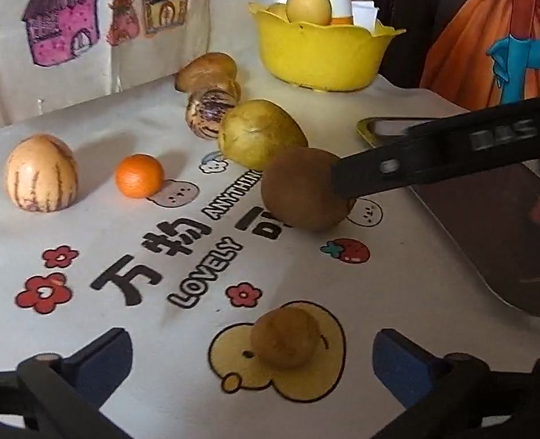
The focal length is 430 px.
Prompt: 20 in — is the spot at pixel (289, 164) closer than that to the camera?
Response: Yes.

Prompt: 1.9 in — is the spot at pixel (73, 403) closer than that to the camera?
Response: No.

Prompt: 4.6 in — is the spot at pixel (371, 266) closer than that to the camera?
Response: No.

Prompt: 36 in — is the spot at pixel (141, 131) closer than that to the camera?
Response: Yes.

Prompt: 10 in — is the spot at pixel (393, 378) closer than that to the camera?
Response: Yes.

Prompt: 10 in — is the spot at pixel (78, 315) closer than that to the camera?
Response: Yes.

